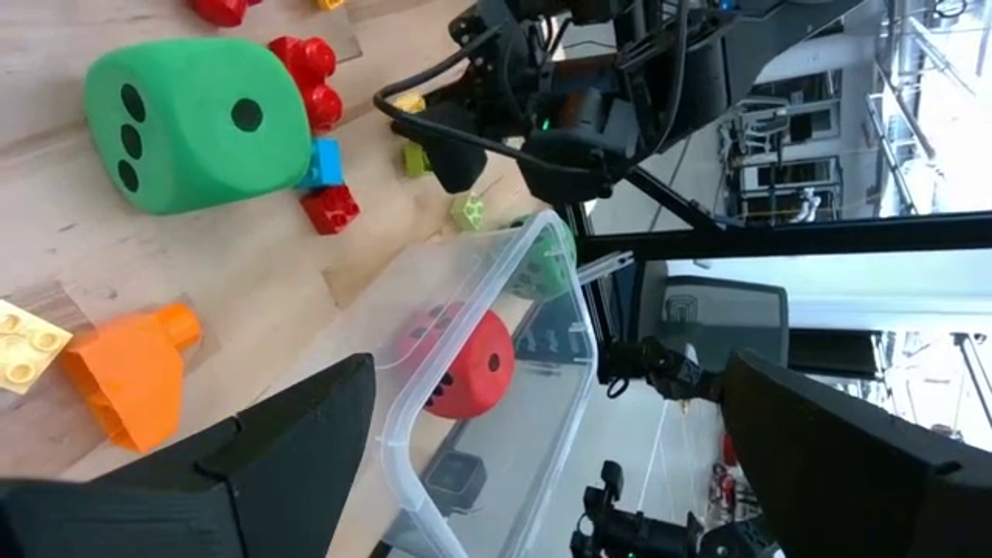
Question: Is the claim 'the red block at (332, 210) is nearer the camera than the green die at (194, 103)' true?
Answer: no

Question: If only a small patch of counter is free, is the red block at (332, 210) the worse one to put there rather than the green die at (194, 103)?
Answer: no

